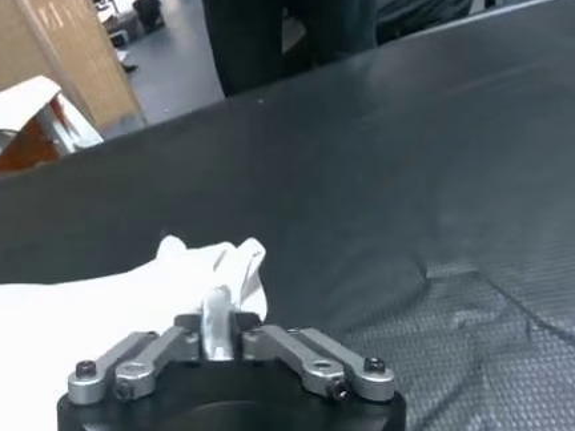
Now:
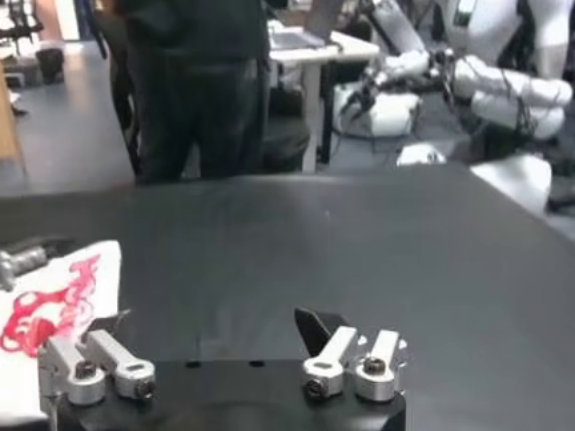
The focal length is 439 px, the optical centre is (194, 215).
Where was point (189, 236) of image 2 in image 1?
[362, 124]
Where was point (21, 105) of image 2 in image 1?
[130, 61]
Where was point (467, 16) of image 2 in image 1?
out of view
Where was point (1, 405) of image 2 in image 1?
hidden
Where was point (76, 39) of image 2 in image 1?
out of view
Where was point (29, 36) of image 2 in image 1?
out of view
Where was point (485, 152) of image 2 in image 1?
out of view
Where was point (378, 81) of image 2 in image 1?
out of view
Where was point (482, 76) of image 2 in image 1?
out of view
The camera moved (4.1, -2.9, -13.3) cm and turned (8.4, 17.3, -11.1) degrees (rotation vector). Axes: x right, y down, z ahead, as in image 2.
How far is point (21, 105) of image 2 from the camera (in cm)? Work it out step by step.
In image 1: (130, 61)
Lens distortion: small
With the camera's turn undone = (130, 61) rotated by (-8.4, -17.3, 11.1) degrees = (18, 98)
Disparity in y = 98 - 105 = -7 px, too small to triangulate
Depth by eye ≈ 420.1 cm
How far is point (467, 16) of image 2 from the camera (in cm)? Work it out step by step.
In image 1: out of view, so can't triangulate
Depth by eye ≈ 153.2 cm
